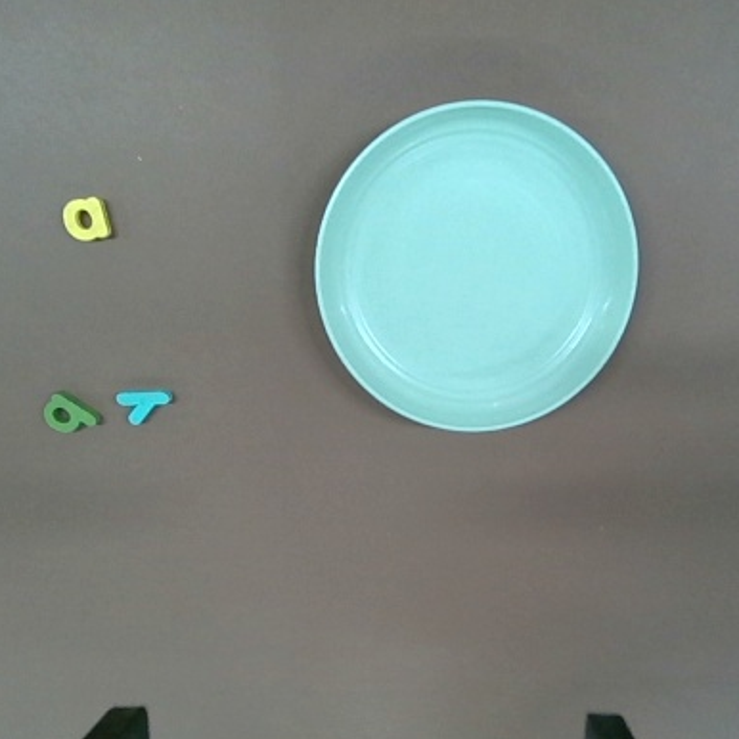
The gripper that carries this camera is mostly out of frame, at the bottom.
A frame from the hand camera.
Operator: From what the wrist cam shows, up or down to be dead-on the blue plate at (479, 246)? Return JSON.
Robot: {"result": "up"}
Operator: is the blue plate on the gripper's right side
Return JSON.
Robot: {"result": true}
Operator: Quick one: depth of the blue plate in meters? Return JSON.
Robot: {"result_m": 0.469}
